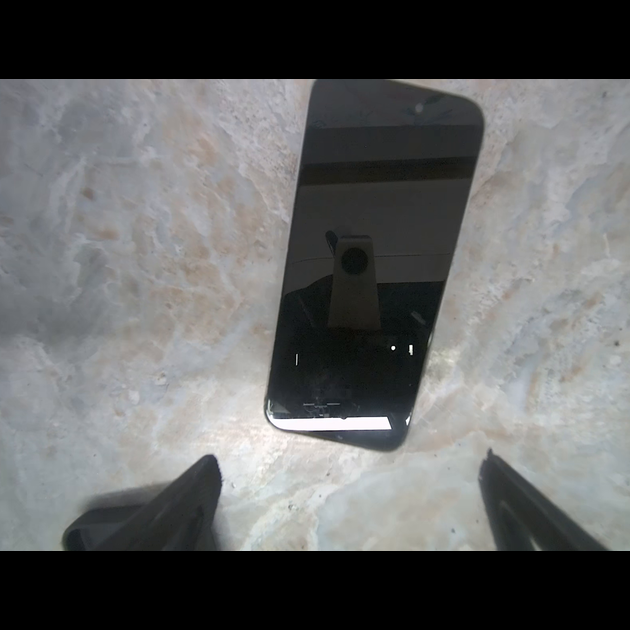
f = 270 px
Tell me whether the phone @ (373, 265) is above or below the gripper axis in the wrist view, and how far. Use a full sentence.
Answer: In the gripper's frame, the phone @ (373, 265) sits relative to its pointing line, up or down, at 2.2 in up.
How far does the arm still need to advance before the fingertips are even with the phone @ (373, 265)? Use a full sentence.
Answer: The axial distance from the jaws to the phone @ (373, 265) is 2.0 in.
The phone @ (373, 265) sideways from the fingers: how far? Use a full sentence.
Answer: Measured left/right from the fingertips, the phone @ (373, 265) sits 0.4 in right.
